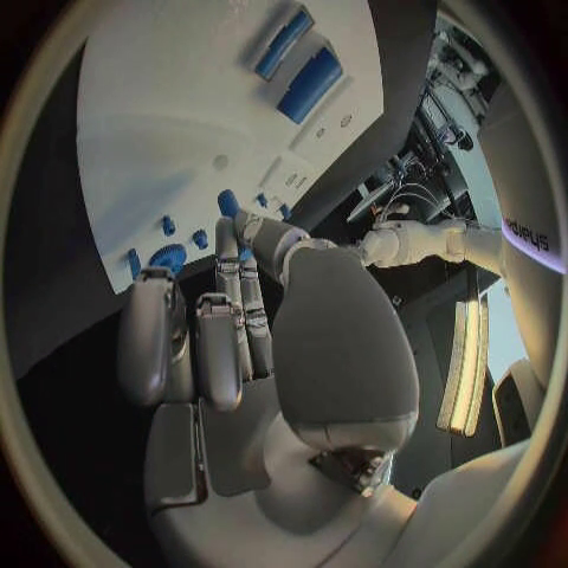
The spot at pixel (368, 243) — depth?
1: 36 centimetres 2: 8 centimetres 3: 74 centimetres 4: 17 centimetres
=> 1: 36 centimetres
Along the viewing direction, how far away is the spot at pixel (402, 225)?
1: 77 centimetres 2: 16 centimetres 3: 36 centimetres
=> 3: 36 centimetres
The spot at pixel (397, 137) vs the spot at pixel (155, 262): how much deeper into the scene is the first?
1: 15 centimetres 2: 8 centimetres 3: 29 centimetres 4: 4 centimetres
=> 1: 15 centimetres
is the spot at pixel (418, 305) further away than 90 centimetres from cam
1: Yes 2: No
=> 1: Yes
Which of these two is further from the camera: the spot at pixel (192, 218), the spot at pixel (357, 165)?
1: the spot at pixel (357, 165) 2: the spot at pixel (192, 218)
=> 1: the spot at pixel (357, 165)
